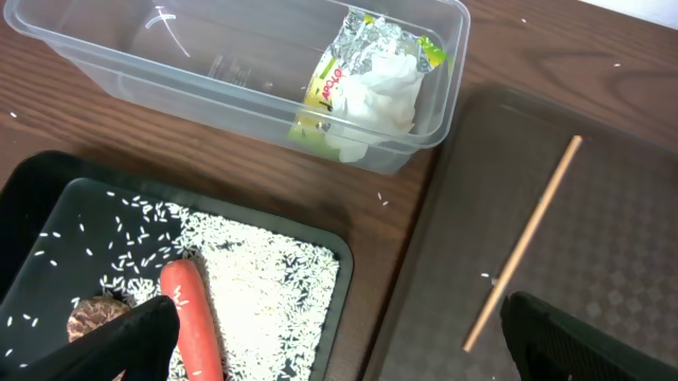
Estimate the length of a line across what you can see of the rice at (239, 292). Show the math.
Actual span ≈ 10.5 cm
Endpoints: (222, 355), (257, 227)
Apparent span = √((257 - 222)² + (355 - 227)²) = 133 px
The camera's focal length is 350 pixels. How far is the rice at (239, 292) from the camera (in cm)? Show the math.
Depth = focal length · actual span / apparent span = 350 · 10.5 / 133 = 27.6 cm
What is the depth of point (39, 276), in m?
0.275
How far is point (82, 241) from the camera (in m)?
0.285
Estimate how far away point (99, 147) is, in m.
0.312
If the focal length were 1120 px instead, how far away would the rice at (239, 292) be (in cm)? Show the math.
Depth = focal length · actual span / apparent span = 1120 · 10.5 / 133 = 88.4 cm
